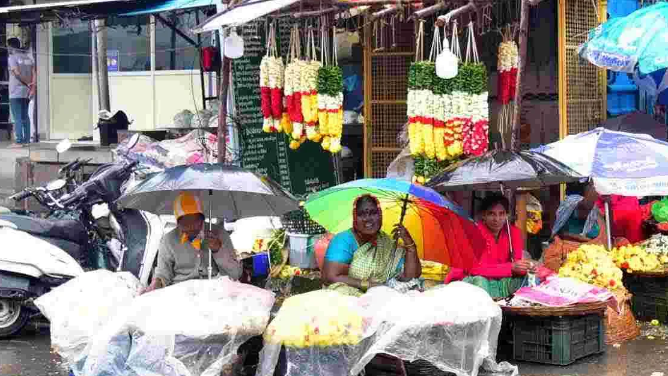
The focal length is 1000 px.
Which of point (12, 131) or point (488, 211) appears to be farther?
point (12, 131)

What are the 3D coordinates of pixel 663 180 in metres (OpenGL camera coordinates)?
(2.61, 0.06, -7.87)

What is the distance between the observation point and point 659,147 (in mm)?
8221

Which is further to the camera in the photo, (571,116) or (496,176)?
(571,116)

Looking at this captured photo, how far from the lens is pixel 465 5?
842cm

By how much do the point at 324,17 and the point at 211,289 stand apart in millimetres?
4039

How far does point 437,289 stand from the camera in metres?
6.88

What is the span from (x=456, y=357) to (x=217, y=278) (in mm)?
1722

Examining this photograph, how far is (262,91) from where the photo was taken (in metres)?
10.0

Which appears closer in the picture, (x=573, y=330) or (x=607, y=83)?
(x=573, y=330)

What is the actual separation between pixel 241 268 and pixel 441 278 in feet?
5.80

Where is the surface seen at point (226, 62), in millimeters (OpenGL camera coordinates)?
(-1018, 1195, -9482)

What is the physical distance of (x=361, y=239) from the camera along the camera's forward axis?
7620mm

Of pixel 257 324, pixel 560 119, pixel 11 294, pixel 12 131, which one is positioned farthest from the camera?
pixel 12 131

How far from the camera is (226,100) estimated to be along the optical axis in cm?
940

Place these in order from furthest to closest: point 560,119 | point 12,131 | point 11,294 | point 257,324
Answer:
point 12,131 > point 560,119 > point 11,294 > point 257,324

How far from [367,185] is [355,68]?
462 cm

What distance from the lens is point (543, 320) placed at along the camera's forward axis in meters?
7.11

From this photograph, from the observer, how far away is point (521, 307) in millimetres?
7000

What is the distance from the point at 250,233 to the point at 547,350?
3872mm

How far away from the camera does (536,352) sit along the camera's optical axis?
23.5 ft

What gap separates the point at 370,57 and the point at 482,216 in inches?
142

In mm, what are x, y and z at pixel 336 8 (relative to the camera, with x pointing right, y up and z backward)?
(20, 1681, -9318)
